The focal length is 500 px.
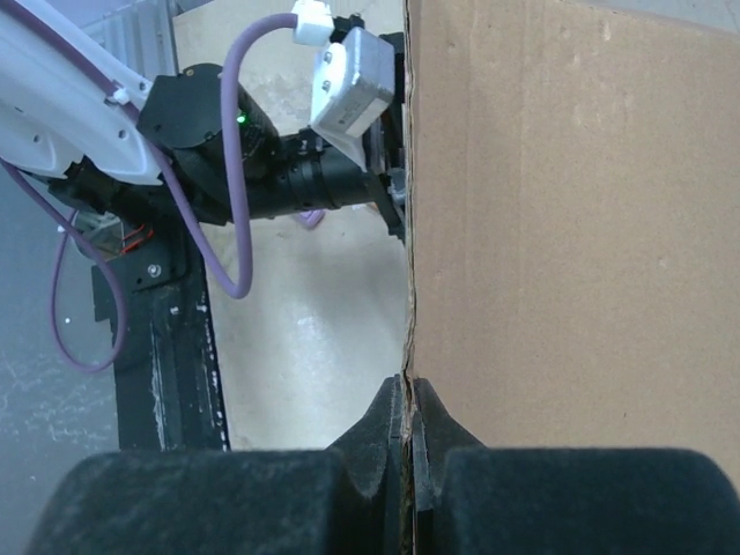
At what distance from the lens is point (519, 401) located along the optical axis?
183mm

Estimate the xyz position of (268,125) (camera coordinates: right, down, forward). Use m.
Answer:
(-0.064, -0.097, 0.330)

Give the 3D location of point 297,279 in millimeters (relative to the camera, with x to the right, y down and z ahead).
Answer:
(-71, 2, 514)

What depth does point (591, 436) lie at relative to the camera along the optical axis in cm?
19.0

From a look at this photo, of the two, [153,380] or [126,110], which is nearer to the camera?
[126,110]

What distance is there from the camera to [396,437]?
0.093 meters

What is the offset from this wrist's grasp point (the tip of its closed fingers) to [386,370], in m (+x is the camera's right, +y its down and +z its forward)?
(0.005, 0.058, 0.316)

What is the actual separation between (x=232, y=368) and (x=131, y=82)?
0.280 meters

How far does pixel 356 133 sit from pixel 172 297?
0.346 m

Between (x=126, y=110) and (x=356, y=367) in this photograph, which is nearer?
(x=126, y=110)

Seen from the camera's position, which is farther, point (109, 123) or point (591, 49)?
point (109, 123)

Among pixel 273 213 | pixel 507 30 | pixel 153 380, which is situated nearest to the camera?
pixel 507 30

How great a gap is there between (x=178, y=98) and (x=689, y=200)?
28.0 cm

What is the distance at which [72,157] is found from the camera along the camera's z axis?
17.04 inches

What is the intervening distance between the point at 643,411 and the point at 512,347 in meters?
0.067

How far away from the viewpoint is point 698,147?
21.5 cm

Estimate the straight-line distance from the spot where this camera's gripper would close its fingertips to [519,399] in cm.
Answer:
5.9

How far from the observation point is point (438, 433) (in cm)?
9.4

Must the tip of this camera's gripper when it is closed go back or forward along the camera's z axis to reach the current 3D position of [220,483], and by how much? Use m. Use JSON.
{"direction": "back", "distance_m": 0.114}

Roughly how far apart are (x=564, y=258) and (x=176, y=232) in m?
0.459

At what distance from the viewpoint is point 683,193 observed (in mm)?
212

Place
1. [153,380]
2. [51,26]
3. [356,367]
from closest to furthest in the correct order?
[51,26] → [356,367] → [153,380]

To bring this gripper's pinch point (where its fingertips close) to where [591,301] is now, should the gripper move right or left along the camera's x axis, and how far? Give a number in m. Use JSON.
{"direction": "right", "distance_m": 0.079}

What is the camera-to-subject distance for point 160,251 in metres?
0.555

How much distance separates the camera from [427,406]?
0.366 feet

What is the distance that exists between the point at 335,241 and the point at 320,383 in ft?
0.463

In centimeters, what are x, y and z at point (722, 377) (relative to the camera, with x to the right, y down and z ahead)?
(15.5, 4.4, 20.6)
